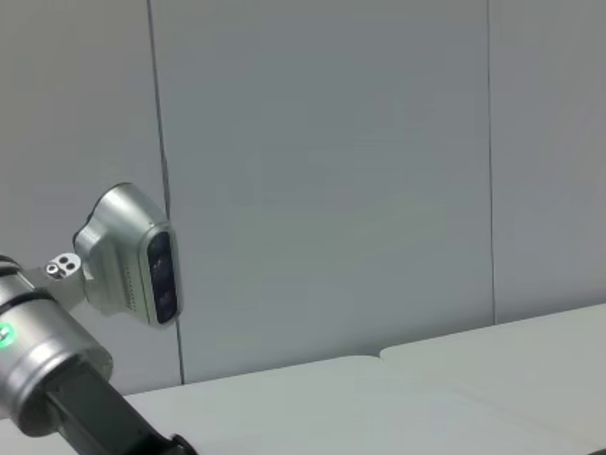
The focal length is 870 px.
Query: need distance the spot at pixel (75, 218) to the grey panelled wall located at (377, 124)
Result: ~33.8 centimeters
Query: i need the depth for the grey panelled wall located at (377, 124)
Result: ~94.8 centimeters
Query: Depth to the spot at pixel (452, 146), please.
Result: ~99.3 centimeters
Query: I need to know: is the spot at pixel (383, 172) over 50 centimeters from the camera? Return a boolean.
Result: true
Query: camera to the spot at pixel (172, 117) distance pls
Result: ~84.8 centimeters
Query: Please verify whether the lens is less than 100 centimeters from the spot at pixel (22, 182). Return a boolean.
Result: true
